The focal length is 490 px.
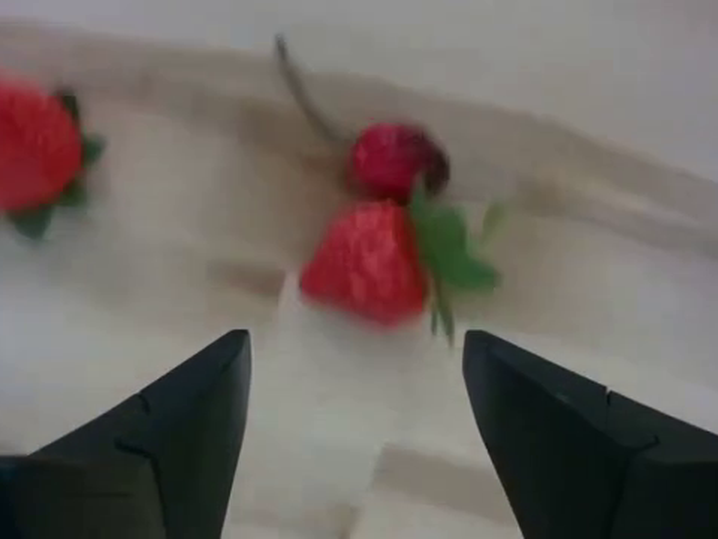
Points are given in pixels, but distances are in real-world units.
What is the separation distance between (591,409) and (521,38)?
0.316 ft

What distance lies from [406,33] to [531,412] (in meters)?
0.095

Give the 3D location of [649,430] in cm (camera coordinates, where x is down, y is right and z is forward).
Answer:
(2.1, 3.8, 6.7)

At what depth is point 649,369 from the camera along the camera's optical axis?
153 millimetres

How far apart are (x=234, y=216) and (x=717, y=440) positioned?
113 millimetres

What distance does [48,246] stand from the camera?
0.444ft

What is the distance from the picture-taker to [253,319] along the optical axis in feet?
0.471

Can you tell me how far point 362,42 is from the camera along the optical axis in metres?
0.125

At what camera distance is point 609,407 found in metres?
0.073

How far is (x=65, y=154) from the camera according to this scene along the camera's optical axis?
0.374 feet

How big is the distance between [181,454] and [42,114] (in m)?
0.090

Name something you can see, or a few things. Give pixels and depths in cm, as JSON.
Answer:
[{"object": "cherry", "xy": [394, 157], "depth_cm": 12.0}, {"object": "strawberry", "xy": [368, 262], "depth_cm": 11.6}]

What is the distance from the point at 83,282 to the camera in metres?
0.139

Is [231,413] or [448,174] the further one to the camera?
[448,174]

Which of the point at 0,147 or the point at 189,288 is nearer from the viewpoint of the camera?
the point at 0,147

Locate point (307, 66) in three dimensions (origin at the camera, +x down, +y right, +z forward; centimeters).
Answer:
(-5.3, -1.3, 12.6)

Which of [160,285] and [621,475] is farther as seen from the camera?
[160,285]

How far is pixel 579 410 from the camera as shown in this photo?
7.1 centimetres
